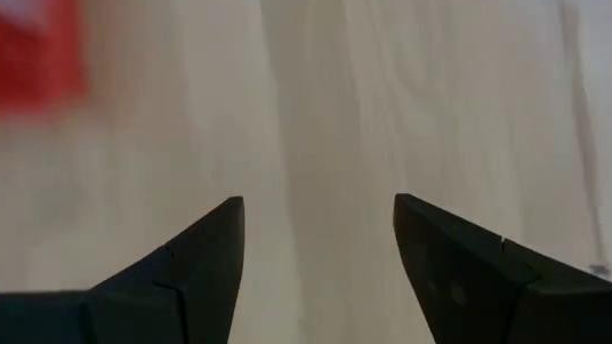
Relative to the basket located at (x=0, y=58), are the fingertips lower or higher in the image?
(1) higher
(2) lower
(2)
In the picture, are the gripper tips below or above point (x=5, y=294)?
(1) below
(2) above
(2)
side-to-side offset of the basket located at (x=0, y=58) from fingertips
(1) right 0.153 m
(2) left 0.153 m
(2)
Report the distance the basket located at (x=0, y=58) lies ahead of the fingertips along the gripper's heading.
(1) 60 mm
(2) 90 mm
(2)
